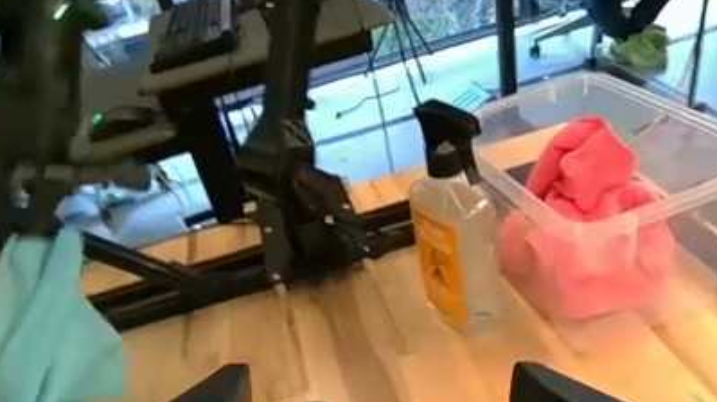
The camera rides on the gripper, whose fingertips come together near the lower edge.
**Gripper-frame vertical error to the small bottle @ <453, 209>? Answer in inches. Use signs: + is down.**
+2.2

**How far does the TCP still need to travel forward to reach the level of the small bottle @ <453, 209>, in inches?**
15.4

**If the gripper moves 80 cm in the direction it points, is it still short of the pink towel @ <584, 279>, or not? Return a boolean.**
false

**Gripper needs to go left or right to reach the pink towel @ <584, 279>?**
right

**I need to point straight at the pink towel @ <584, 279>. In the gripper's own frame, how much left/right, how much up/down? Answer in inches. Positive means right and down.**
(+8.0, +4.5)

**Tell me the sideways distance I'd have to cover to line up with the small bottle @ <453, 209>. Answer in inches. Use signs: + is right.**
+3.5

